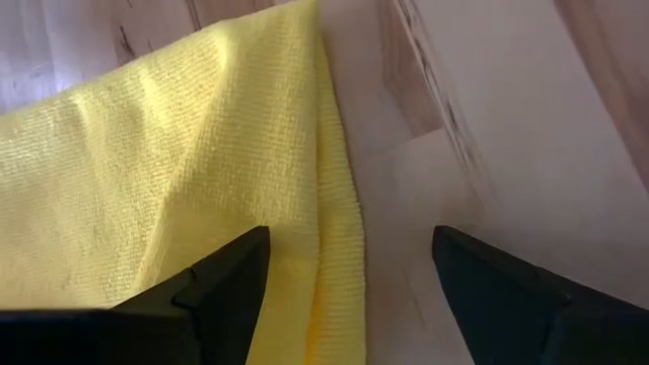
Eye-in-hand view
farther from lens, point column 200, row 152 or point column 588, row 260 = point column 200, row 152
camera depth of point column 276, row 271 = 11.2 cm
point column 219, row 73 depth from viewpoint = 12.3 cm
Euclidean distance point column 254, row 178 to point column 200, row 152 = 2.1 cm
